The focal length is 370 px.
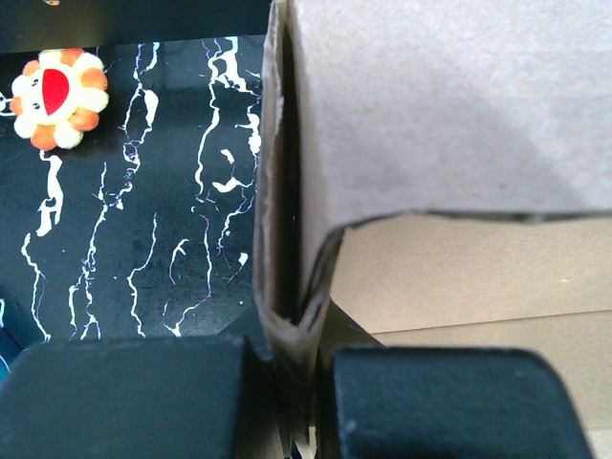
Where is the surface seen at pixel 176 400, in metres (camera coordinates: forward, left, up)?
(0.031, 0.011, -0.014)

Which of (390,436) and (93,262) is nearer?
(390,436)

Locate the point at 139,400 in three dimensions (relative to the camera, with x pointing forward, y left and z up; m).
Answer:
(0.031, 0.014, -0.014)

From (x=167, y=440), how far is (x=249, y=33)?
24.6cm

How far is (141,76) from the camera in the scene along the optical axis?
250mm

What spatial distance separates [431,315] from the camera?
19.0 cm

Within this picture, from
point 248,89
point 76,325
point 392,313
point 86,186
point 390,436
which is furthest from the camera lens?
point 248,89

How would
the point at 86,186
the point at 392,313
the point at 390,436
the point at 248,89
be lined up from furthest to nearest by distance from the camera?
the point at 248,89, the point at 86,186, the point at 392,313, the point at 390,436

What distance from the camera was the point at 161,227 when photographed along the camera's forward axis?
0.739ft

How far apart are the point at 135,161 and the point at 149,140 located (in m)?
0.02

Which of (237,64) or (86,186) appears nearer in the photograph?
(86,186)

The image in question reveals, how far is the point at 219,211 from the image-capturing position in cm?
22.9

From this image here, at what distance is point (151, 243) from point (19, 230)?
0.08 metres

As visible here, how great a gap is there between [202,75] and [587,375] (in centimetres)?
29.5

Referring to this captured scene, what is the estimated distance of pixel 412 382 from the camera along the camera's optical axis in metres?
0.03

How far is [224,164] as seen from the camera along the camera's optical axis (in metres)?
0.24

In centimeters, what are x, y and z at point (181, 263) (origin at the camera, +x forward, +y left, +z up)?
(22.0, 7.5, -1.8)

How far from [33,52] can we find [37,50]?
30mm

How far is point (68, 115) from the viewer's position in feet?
0.73

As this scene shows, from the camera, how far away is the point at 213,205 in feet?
0.76

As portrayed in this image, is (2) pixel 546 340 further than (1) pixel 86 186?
No

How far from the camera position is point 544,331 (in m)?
0.20

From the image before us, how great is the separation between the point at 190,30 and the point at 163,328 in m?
0.18
